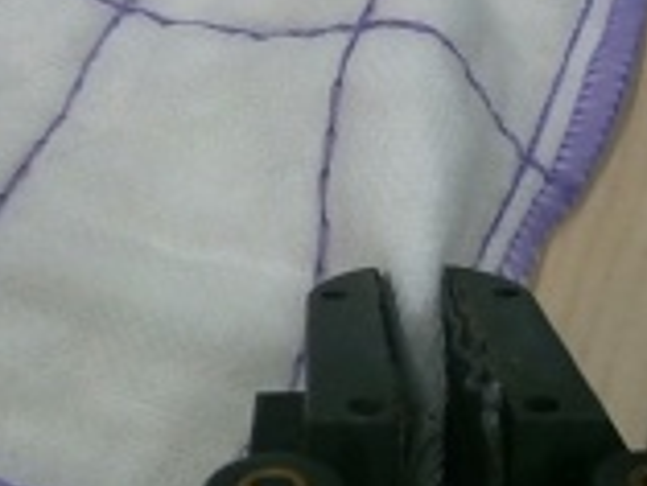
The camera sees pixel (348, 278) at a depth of 10.6 cm.
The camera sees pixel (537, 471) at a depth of 7.3 cm.
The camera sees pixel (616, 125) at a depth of 14.1 cm.
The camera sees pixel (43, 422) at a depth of 9.8 cm.
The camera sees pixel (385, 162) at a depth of 12.1 cm.
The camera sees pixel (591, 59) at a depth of 14.5 cm.
